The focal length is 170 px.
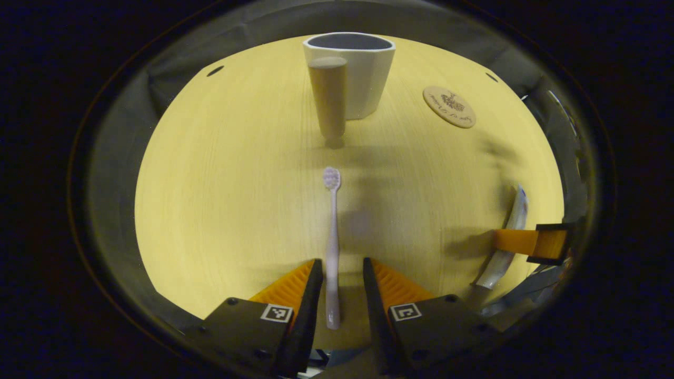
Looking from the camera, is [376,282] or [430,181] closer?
[376,282]

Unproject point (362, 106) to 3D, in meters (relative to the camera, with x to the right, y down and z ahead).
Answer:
(0.023, -0.098, 0.145)

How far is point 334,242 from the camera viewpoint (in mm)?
142

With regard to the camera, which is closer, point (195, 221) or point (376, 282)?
point (376, 282)

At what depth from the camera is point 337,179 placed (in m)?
0.154

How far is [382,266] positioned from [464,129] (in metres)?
0.217

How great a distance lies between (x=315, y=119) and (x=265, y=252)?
0.164 meters

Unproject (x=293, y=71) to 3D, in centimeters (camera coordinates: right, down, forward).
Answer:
(-7.0, -21.4, 18.5)

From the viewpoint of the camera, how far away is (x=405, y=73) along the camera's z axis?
18.1 centimetres

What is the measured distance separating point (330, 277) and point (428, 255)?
0.098 metres

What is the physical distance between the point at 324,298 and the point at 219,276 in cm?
12.4

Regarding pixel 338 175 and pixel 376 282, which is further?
pixel 338 175

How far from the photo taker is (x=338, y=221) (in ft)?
0.487

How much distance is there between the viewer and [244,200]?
151mm

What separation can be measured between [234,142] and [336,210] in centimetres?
14.8

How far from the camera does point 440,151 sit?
159 mm

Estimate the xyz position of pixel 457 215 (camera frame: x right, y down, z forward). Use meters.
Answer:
(0.127, 0.025, 0.147)

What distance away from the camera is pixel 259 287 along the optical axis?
0.440 feet

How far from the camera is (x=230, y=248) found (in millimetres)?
142

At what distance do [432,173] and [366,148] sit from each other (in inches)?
2.96

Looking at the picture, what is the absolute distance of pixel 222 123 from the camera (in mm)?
170
